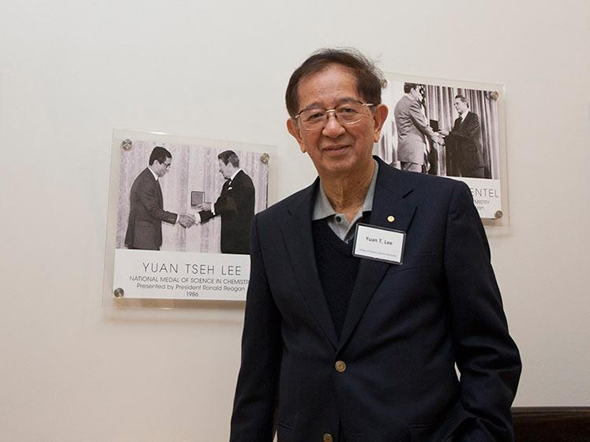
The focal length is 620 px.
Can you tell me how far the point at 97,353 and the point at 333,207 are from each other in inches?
30.1

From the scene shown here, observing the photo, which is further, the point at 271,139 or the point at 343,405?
the point at 271,139

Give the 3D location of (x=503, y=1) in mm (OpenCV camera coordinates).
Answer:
(701, -740, 2115)

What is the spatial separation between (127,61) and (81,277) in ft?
2.08

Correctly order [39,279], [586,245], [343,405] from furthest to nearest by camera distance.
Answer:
[586,245] → [39,279] → [343,405]

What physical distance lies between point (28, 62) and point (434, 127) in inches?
48.0

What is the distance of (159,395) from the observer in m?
1.72

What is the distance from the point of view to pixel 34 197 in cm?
169

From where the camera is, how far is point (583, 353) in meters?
1.98

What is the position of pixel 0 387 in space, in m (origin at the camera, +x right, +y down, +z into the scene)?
(-0.76, 0.43, 1.61)

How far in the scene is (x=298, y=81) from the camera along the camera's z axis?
4.86 feet

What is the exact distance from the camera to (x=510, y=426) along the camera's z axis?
123 centimetres

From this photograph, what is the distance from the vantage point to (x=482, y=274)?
128 centimetres

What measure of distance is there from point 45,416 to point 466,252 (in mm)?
1157

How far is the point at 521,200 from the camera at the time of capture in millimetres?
2022

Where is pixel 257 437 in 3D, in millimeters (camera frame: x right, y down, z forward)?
(-88, 504, 1451)

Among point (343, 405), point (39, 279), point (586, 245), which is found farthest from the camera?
point (586, 245)

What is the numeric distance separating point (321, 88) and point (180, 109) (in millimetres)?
573

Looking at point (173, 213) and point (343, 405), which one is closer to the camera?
point (343, 405)

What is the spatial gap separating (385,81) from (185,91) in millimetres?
622

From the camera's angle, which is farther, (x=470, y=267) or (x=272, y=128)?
(x=272, y=128)

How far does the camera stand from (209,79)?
1856mm

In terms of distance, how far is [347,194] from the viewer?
4.82ft
